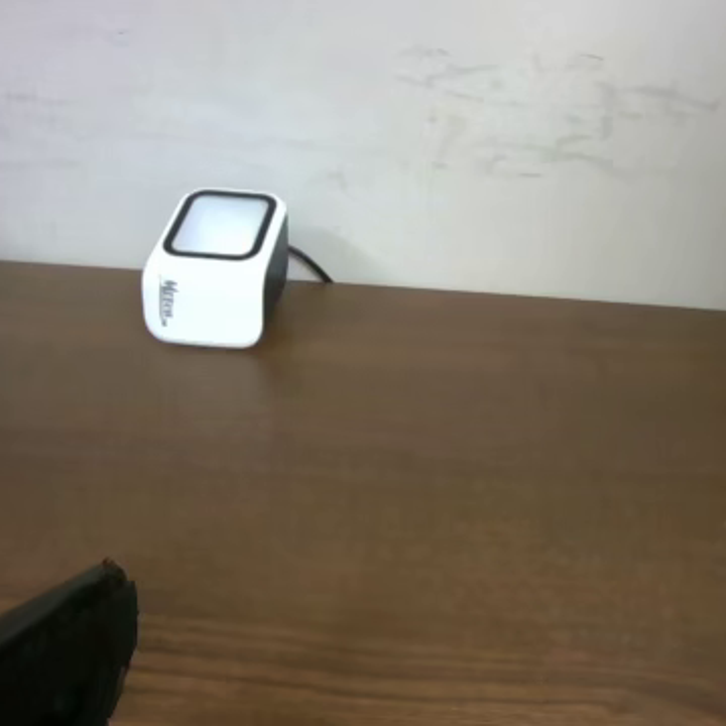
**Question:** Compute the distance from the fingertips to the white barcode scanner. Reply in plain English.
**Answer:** Roughly 44.7 cm.

